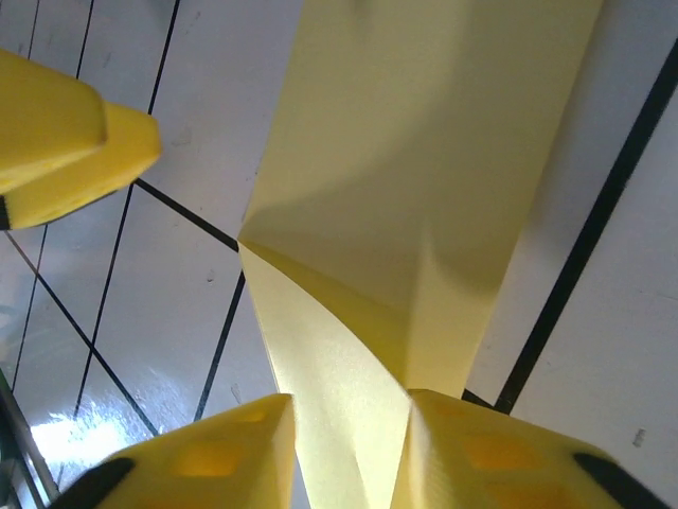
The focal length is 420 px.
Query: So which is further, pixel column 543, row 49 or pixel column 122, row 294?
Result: Pixel column 122, row 294 is the more distant one.
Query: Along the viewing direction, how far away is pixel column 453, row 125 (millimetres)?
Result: Close to 111 millimetres.
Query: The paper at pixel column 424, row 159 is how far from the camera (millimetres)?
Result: Roughly 115 millimetres from the viewpoint.
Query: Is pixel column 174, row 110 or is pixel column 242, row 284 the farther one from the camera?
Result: My answer is pixel column 174, row 110.
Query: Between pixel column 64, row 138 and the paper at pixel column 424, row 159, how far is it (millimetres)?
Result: 89 millimetres
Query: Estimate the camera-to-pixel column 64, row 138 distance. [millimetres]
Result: Depth: 96 millimetres.
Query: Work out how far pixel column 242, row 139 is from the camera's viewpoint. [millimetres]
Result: Close to 163 millimetres.
